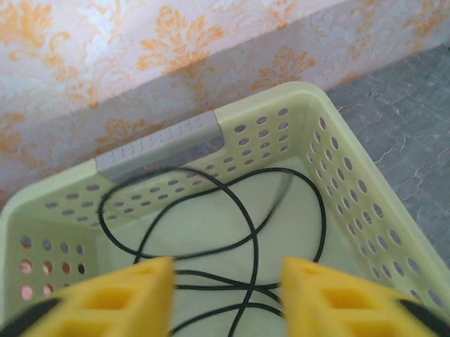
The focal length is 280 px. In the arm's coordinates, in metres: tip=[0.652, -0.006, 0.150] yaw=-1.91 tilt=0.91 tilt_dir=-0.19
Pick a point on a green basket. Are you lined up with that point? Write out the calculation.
Green basket: pixel (162, 137)
Going straight down, the gripper lands at: (259, 283)
Offset right in the picture ≈ -0.048 m
Offset up in the picture ≈ 0.079 m
Picture right, in the arm's axes = (cos(yaw), sin(yaw)) = (cos(-1.91), sin(-1.91)) = (-0.333, -0.943)
Picture up, in the arm's axes = (-sin(yaw), cos(yaw)) = (0.943, -0.333)
Move = offset right × picture right + offset up × picture up = -0.048 × (-0.333, -0.943) + 0.079 × (0.943, -0.333) = (0.090, 0.019) m
New position = tip + move = (0.652, -0.006) + (0.090, 0.019) = (0.742, 0.013) m
Distance to move = √(0.090² + 0.019²) = 0.092 m
Lined up (within 0.02 m)? 0.092 ≥ 0.02, so no
